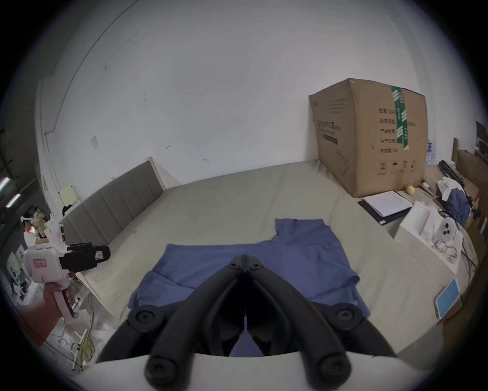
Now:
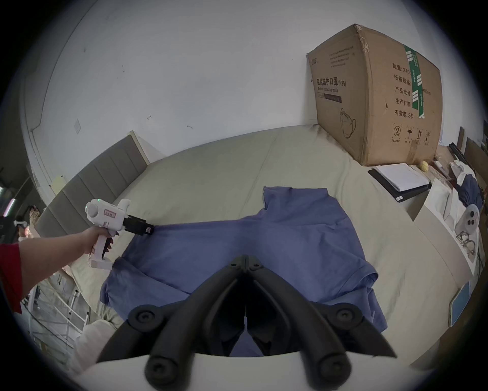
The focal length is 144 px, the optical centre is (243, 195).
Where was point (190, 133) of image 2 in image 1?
[206, 165]
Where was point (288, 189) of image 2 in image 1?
[294, 220]
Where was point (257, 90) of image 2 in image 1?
[267, 130]
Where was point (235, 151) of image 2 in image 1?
[248, 186]
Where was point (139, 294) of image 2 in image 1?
[173, 301]
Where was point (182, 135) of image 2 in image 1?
[198, 166]
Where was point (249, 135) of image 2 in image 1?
[259, 171]
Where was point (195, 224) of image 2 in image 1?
[221, 246]
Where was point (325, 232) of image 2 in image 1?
[320, 250]
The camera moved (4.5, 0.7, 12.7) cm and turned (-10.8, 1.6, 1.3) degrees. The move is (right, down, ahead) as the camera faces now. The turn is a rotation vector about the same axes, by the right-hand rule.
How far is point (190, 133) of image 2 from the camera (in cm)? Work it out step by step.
In image 1: (206, 165)
Lens distortion: too large to triangulate
Estimated depth ≈ 102.3 cm
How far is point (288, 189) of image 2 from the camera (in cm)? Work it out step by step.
In image 1: (294, 220)
Lens distortion: small
With the camera's turn undone = (294, 220) rotated by (10.8, -1.6, -1.3) degrees = (289, 191)
Disparity in y = 191 − 189 = 2 px, too small to triangulate
Estimated depth ≈ 37.5 cm
